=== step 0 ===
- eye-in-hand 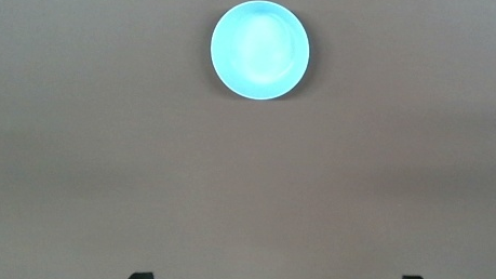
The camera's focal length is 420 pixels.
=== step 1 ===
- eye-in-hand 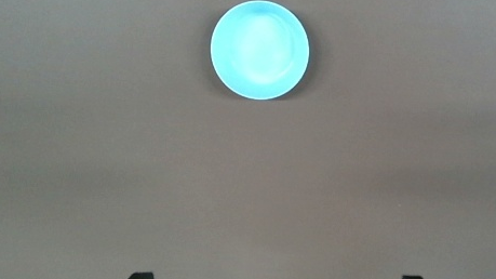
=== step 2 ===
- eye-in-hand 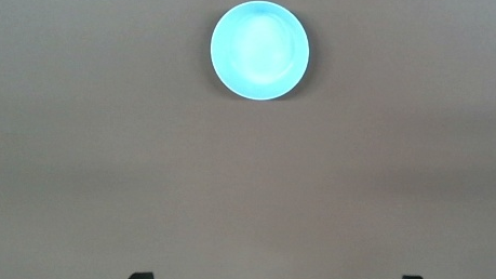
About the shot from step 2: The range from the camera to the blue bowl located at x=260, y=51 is 553mm.
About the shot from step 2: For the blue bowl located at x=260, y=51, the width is 124mm.
